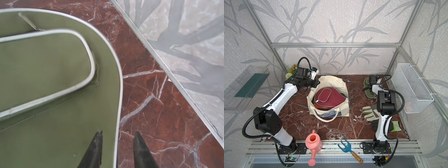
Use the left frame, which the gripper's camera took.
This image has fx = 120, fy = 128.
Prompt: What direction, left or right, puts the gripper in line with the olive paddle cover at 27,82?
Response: left

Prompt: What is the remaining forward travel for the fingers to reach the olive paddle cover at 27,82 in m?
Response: 0.049

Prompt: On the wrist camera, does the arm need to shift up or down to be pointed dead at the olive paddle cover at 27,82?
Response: up

